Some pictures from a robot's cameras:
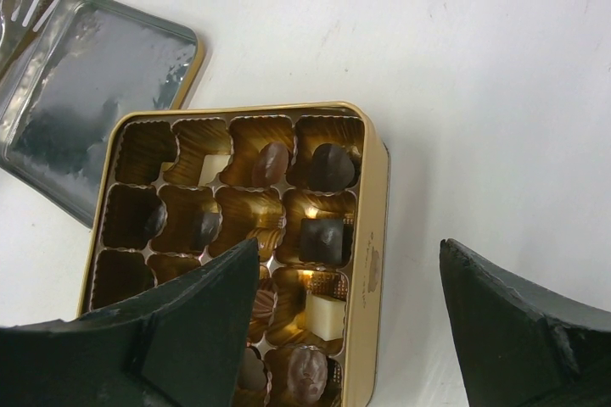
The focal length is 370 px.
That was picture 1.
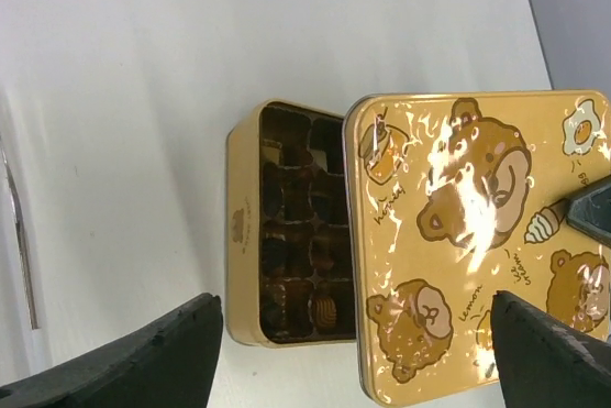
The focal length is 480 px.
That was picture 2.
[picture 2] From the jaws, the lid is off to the right as seen in the photo.
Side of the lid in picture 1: left.
